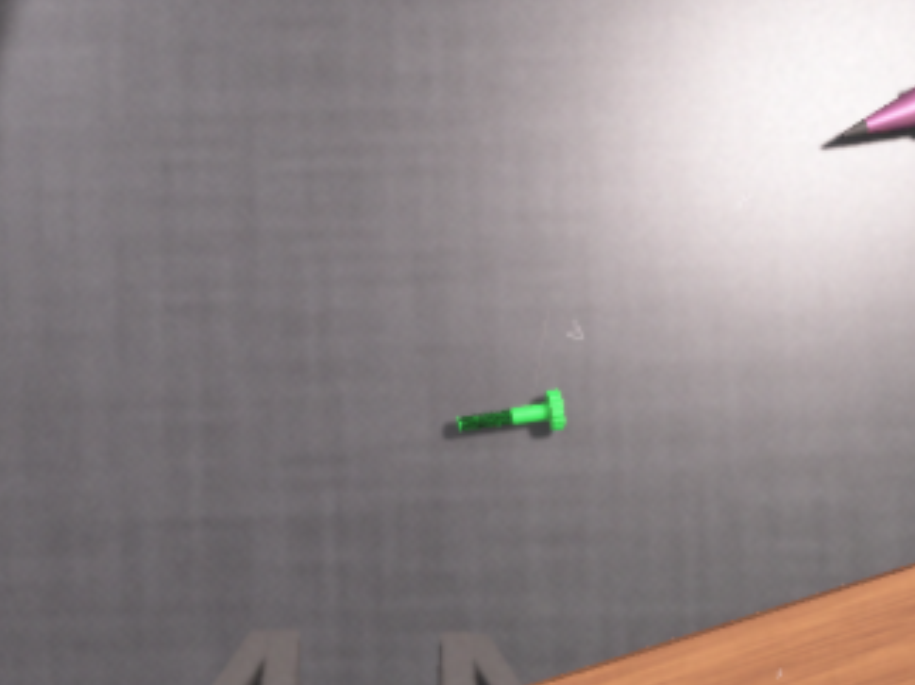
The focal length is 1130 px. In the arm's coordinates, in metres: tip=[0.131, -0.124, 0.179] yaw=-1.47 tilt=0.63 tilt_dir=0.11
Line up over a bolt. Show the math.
Bolt: pixel (519, 414)
Where the gripper would land, going straight down: (374, 548)
Error right in the picture ≈ 0.025 m
Error up in the picture ≈ 0.025 m
Picture right, in the arm's axes = (cos(yaw), sin(yaw)) = (cos(-1.47), sin(-1.47)) = (0.101, -0.995)
Picture up, in the arm's axes = (-sin(yaw), cos(yaw)) = (0.995, 0.101)
Move = error right × picture right + error up × picture up = 0.025 × (0.101, -0.995) + 0.025 × (0.995, 0.101) = (0.027, -0.022) m
New position = tip + move = (0.131, -0.124) + (0.027, -0.022) = (0.158, -0.146) m
Length of the move = √(0.027² + (-0.022)²) = 0.035 m
Lined up to begin with (within 0.02 m)? 0.035 ≥ 0.02, so no
